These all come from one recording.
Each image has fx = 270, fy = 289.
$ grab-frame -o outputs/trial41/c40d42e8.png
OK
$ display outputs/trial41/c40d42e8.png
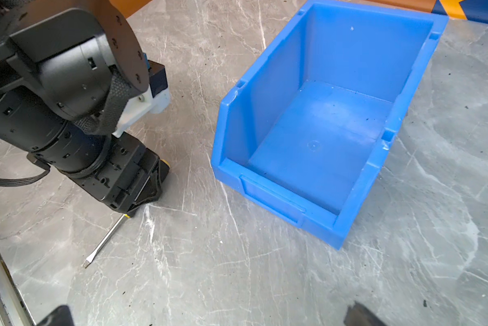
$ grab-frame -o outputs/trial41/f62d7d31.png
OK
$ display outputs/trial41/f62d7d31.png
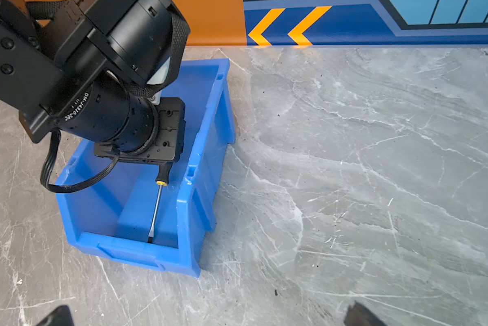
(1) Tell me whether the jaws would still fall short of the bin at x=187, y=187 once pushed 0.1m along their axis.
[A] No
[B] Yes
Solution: B
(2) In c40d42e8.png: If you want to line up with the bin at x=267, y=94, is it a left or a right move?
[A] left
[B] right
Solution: B
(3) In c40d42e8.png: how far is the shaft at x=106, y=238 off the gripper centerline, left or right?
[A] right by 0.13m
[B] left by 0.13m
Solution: B
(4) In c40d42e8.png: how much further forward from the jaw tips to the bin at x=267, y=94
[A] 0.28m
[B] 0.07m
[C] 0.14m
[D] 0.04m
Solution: A
